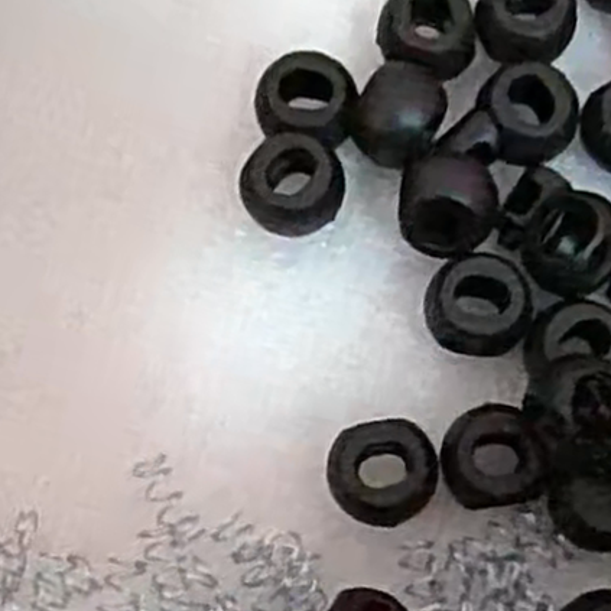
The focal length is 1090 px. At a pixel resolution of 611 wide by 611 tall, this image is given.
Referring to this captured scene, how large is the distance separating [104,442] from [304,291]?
0.044m

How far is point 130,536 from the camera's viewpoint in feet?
0.591

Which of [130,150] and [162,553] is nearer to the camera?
[162,553]

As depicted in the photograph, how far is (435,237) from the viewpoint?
0.185 metres

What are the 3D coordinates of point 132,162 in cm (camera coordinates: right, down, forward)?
(-3.2, -2.6, 20.4)

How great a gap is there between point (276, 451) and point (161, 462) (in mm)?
20

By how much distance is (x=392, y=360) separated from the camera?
19.3 cm

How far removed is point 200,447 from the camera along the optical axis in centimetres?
18.7

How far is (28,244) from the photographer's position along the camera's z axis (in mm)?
201

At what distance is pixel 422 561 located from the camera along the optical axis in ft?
0.581

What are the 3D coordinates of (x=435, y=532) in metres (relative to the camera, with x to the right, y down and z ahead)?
(0.022, 0.038, 0.179)

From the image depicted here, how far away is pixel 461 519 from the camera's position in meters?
0.180

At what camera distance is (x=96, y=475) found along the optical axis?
185 mm

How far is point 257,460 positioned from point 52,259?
0.053 m

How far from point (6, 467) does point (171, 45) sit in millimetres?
84

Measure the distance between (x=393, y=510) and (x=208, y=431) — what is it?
3.6 cm

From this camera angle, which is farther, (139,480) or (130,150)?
(130,150)

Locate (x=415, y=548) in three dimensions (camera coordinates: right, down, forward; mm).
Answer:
(18, 41, 178)

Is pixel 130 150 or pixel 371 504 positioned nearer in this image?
pixel 371 504

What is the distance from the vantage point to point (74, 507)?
7.21 inches
